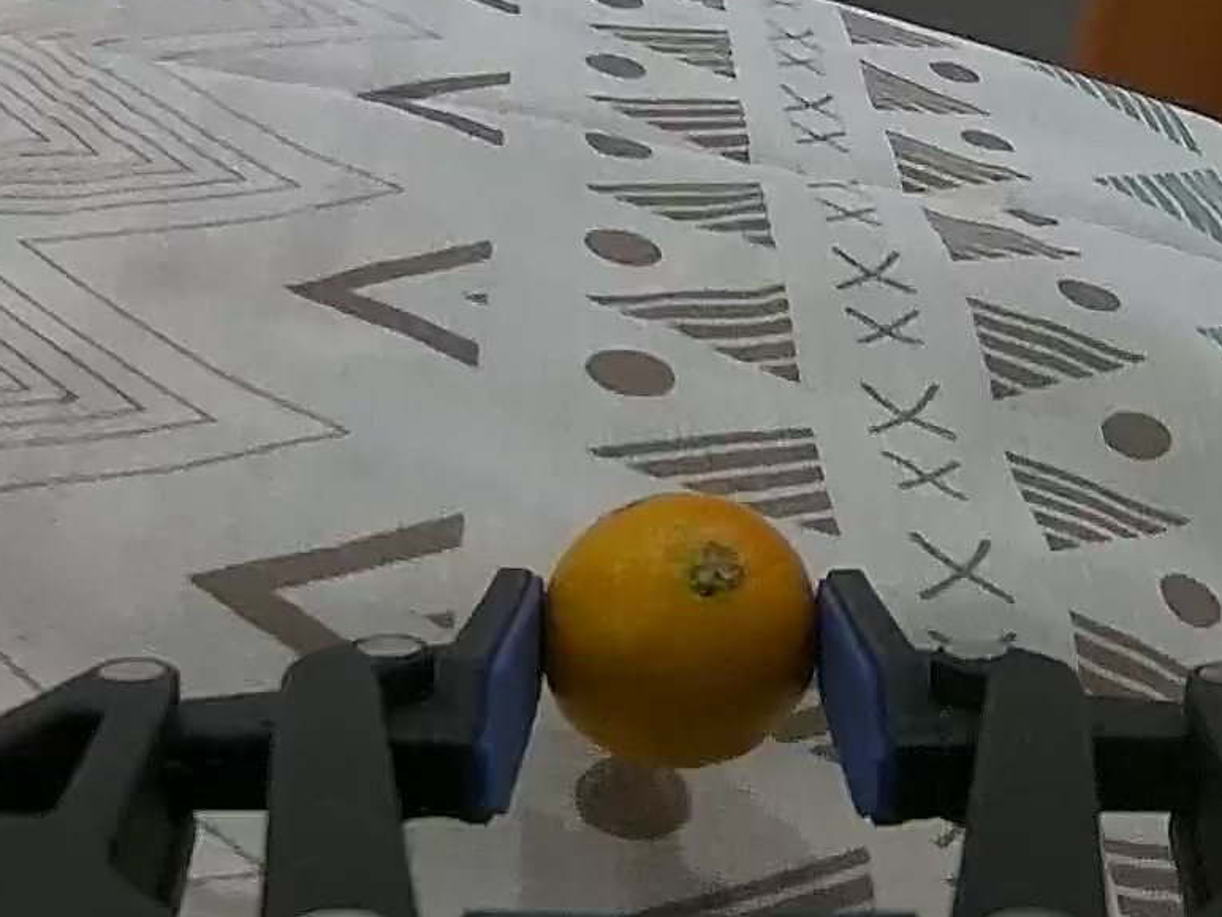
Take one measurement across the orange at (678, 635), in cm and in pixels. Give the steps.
Real size ≈ 3.3 cm
Endpoints: (673, 765), (685, 493)
Size in the image = √((685 − 673)² + (765 − 493)²) = 272 px
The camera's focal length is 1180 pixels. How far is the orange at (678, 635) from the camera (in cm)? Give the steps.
Depth = focal length × real size / size in the image = 1180 × 3.3 / 272 = 14.3 cm
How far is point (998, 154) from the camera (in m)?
0.373
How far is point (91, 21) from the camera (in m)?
0.304
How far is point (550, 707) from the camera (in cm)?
18.2
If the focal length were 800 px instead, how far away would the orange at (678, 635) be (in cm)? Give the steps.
Depth = focal length × real size / size in the image = 800 × 3.3 / 272 = 9.7 cm
